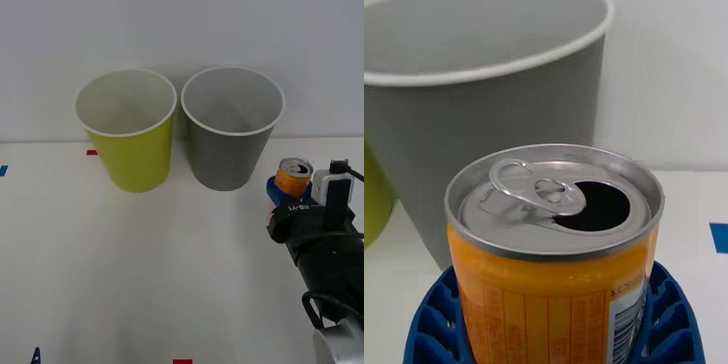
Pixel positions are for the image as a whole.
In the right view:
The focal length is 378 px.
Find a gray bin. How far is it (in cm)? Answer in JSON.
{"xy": [470, 110], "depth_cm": 19.9}
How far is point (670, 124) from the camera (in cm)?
42.8
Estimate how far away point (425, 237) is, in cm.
31.2
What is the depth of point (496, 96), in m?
0.197
